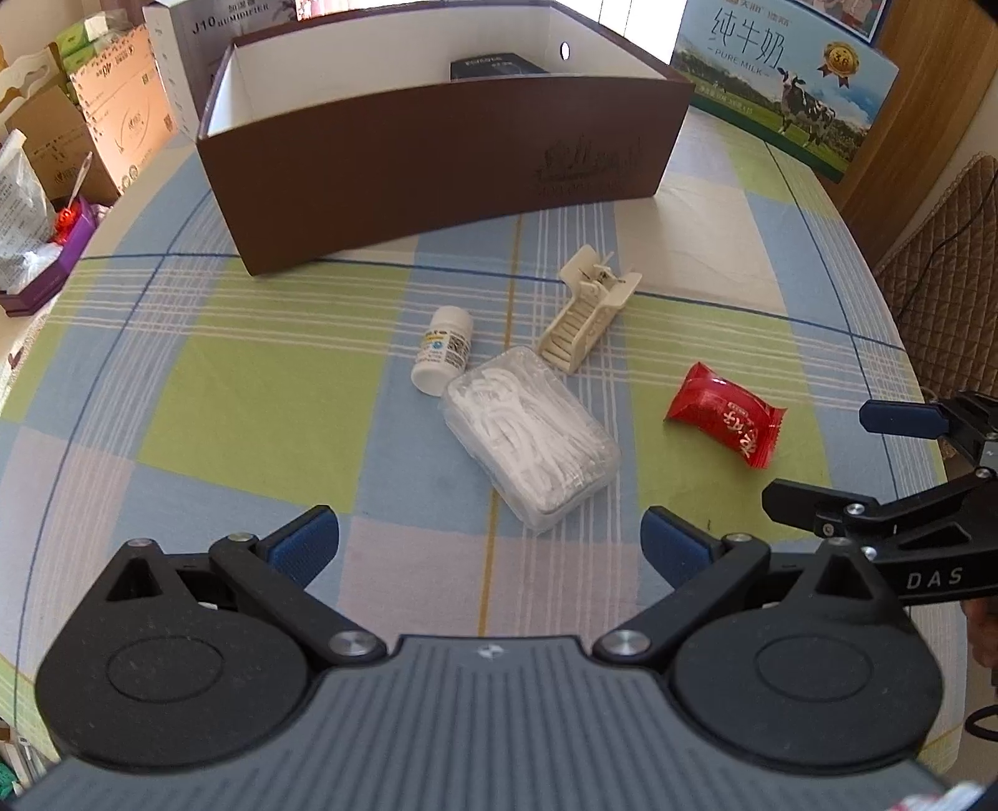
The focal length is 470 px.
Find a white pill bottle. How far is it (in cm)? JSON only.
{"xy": [443, 350], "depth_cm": 24.7}
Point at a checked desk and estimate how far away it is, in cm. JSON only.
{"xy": [237, 400], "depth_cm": 25.2}
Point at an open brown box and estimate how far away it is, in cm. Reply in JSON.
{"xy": [437, 169], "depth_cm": 27.8}
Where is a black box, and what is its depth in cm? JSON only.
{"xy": [493, 64], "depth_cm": 39.6}
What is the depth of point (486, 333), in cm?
28.9
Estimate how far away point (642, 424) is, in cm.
26.2
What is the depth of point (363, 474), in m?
0.236
